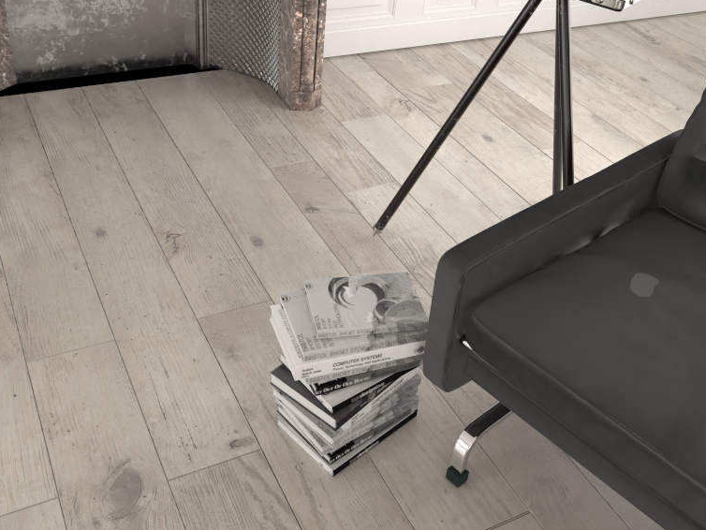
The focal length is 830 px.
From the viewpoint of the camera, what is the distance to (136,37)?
3393 millimetres

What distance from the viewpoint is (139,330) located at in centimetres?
222

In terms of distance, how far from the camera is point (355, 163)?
9.82 feet

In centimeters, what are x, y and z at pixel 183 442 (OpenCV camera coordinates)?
(-38, 40, 194)

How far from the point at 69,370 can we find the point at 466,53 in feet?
8.33

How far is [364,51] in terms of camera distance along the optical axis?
378 centimetres

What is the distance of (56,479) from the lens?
6.02 ft

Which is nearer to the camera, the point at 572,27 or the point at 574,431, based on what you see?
the point at 574,431

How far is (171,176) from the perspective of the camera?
9.27 ft

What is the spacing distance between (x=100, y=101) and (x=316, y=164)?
93 centimetres

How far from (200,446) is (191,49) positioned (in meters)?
2.10

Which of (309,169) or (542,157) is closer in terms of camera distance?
(309,169)

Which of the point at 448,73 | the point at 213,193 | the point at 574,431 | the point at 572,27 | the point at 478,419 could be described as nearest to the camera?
the point at 574,431

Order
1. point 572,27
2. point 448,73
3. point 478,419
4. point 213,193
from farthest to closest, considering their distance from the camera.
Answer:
point 572,27
point 448,73
point 213,193
point 478,419

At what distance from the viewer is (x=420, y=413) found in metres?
2.06

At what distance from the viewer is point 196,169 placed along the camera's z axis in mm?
2877

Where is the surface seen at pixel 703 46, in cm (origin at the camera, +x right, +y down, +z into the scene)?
(185, -115, 424)

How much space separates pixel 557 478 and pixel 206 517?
789mm

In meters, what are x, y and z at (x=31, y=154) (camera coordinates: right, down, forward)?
(-1.11, -0.39, 2.87)

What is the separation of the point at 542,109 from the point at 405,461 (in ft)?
6.62

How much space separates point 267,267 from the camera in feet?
8.11

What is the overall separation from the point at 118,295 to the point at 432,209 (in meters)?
1.07

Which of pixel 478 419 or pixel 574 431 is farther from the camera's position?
pixel 478 419
